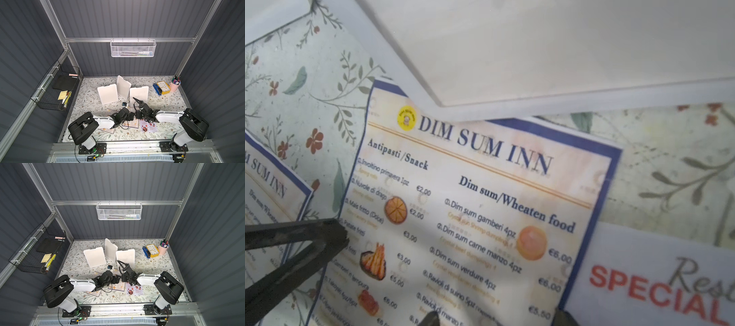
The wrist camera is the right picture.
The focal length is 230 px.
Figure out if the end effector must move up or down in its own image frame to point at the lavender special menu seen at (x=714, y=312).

Up

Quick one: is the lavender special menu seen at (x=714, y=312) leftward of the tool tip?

No

